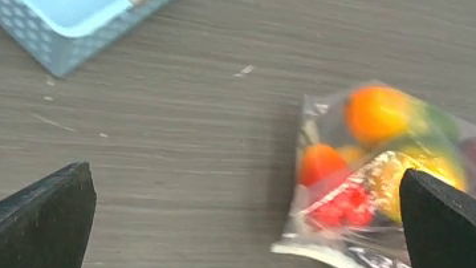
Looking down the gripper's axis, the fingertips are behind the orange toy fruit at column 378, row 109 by 205 millimeters.
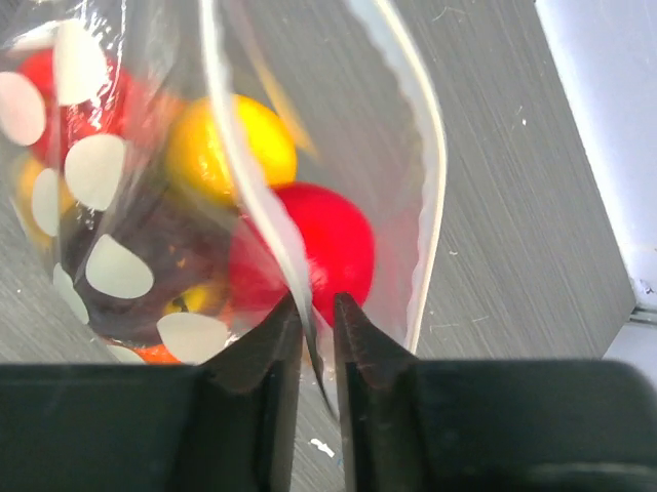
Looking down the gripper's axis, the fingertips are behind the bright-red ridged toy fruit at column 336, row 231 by 49 millimeters.
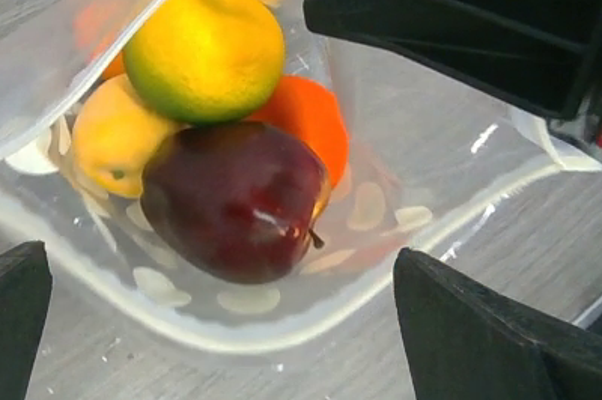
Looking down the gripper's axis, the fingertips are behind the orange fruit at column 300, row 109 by 151 millimeters.
